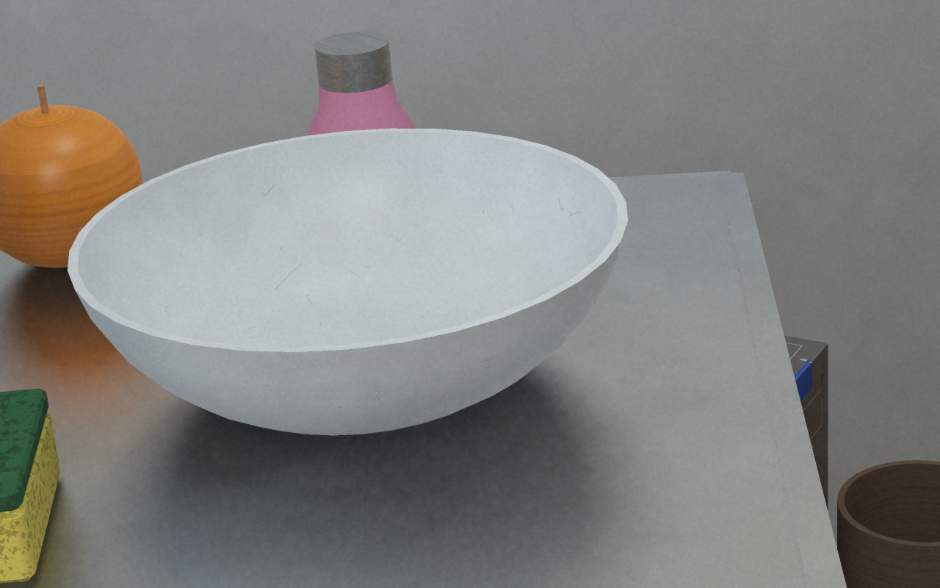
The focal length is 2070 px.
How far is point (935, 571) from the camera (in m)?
0.867
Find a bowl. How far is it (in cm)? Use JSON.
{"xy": [351, 274], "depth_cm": 70.2}
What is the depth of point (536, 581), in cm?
54.1
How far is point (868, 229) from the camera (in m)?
1.264
